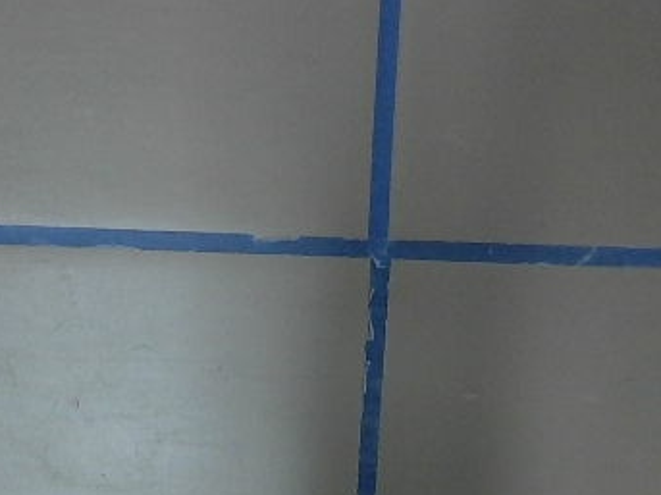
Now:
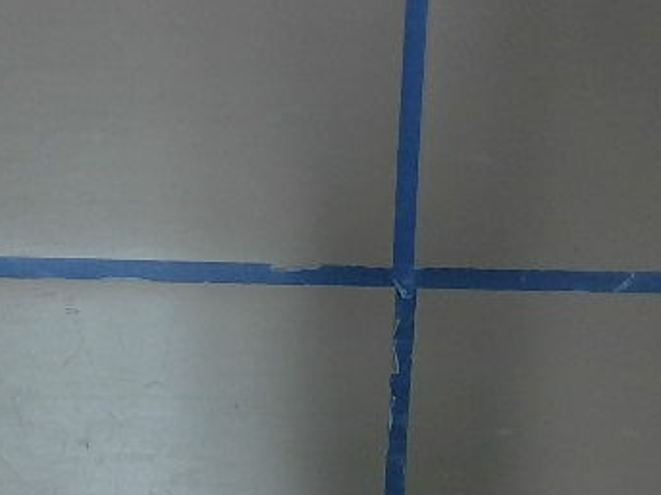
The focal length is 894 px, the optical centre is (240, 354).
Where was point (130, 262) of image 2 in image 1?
[120, 231]
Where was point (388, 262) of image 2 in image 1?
[363, 234]
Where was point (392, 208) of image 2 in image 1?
[368, 183]
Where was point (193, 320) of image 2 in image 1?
[179, 287]
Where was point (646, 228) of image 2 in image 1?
[607, 204]
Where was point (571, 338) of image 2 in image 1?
[536, 308]
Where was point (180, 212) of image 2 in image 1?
[168, 184]
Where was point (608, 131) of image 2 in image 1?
[571, 113]
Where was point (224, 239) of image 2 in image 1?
[210, 210]
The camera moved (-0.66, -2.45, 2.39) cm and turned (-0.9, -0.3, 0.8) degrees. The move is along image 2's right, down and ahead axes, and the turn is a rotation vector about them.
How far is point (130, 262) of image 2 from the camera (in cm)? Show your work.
Same point in image 1: (120, 231)
Lens distortion: small
Without the rotation = (120, 231) rotated by (0.9, 0.3, -0.8) degrees = (123, 218)
Shift in y = 218 - 262 = -44 px
Pixels from centre = 218 - 354 = -136 px
Depth = (focal length × move down - pixels from centre × move ahead) / shift = (894 × (-2.45) - (-136) × 2.39) / (-44) = (-2190.3 - (-325.04)) / (-44) = -1865.26 / (-44) = 42.4 cm
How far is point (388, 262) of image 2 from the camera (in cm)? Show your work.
Same point in image 1: (363, 234)
Lens distortion: small
Without the rotation = (363, 234) rotated by (0.9, 0.3, -0.8) degrees = (366, 218)
Shift in y = 218 - 262 = -44 px
Pixels from centre = 218 - 354 = -136 px
Depth = (focal length × move down - pixels from centre × move ahead) / shift = (894 × (-2.45) - (-136) × 2.39) / (-44) = (-2190.3 - (-325.04)) / (-44) = -1865.26 / (-44) = 42.4 cm
